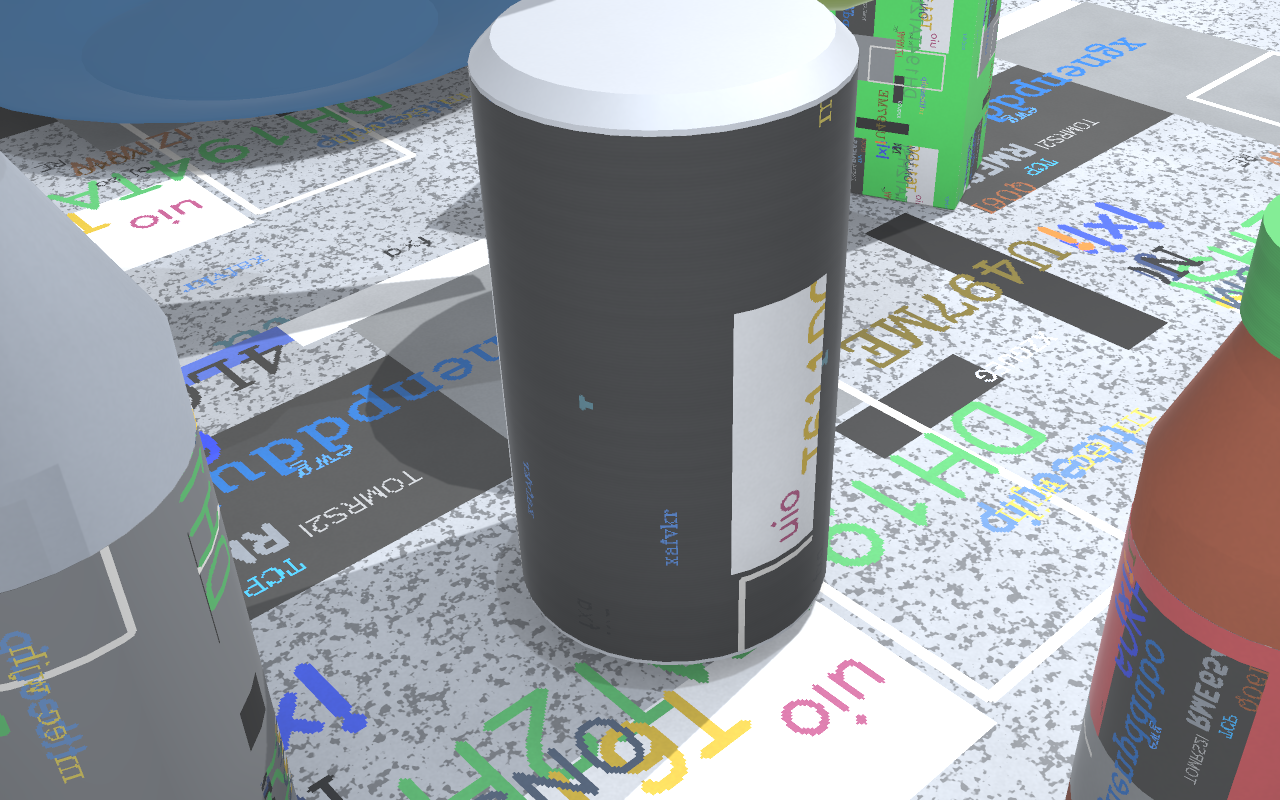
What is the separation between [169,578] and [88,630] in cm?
1.3

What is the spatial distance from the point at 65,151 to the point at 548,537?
312 mm

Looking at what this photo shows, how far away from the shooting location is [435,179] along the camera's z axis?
1.514 feet

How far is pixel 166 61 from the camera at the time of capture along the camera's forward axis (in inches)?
21.50

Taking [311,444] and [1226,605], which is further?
[311,444]

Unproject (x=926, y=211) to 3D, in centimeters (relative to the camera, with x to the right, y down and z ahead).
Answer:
(9.0, -5.9, 43.2)

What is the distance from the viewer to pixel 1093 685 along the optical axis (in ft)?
0.714

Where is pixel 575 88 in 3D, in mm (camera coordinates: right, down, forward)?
(-10, -48, 210)

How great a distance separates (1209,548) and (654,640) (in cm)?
11.8

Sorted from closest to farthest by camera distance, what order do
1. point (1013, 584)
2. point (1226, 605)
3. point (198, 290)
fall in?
point (1226, 605), point (1013, 584), point (198, 290)

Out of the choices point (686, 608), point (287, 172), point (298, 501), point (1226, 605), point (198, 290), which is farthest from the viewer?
point (287, 172)

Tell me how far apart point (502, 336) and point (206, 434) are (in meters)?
0.129

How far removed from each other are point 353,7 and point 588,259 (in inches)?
16.28

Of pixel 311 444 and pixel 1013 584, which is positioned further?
pixel 311 444

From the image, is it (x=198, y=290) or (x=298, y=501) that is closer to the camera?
(x=298, y=501)

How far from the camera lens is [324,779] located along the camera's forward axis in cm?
25.7

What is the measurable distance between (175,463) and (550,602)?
109mm

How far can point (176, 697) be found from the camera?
193mm

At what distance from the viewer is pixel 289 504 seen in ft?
1.060

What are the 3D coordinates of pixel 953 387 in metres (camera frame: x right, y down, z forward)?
(0.081, -0.003, 0.354)

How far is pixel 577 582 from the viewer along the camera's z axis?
267mm

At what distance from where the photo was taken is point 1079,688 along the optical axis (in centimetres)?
26.9

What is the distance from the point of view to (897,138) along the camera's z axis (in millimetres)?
426
